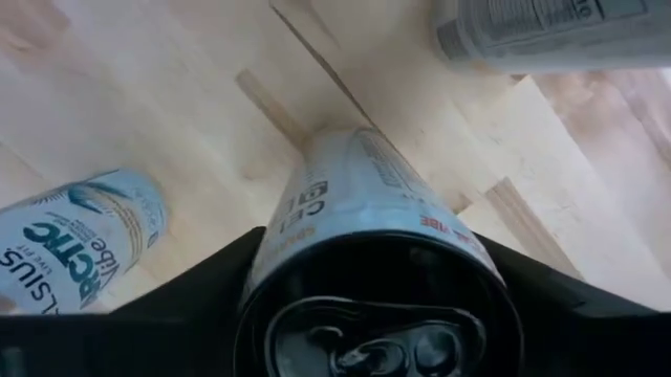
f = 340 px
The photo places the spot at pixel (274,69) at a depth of 0.195 meters.
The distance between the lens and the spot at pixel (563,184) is 0.216 meters.
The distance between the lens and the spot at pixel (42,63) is 0.192 meters.
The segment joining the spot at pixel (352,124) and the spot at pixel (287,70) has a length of 0.048 meters.
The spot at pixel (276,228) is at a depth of 0.077 meters.
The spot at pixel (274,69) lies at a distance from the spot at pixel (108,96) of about 0.099 meters.
